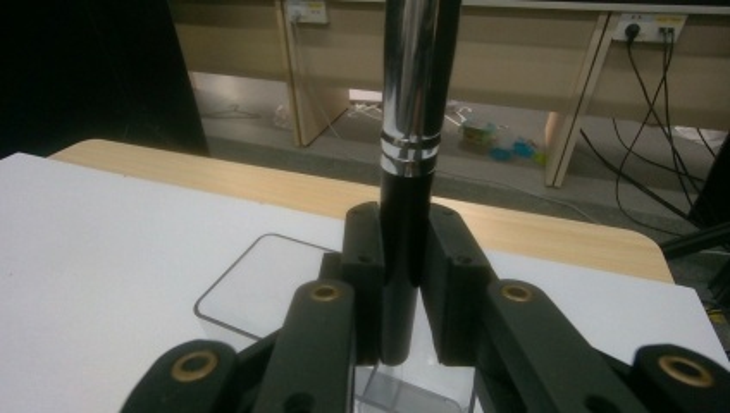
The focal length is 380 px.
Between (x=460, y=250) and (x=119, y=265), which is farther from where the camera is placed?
(x=119, y=265)

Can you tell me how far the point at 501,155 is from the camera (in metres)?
1.823

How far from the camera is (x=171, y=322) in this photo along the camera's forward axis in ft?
0.941

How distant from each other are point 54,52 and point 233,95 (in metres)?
1.509

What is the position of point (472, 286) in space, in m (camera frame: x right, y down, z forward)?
(0.019, 0.014, 0.067)

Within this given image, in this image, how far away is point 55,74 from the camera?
1.058 meters

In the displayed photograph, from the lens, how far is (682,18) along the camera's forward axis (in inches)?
44.15

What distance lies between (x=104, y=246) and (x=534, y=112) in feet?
7.447

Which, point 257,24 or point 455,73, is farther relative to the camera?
point 257,24

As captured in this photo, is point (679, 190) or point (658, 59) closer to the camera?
point (658, 59)

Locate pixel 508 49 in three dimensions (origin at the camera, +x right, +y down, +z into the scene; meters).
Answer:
(0.526, -0.576, 1.362)

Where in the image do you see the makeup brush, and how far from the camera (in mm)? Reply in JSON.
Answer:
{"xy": [415, 110], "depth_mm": 64}

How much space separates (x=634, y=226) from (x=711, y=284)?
38.4 cm

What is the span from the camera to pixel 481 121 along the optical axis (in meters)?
1.992

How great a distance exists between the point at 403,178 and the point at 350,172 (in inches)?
65.25

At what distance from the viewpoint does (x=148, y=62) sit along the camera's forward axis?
1.272 m

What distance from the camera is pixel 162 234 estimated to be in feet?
1.222

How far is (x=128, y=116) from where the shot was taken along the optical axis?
4.219 feet
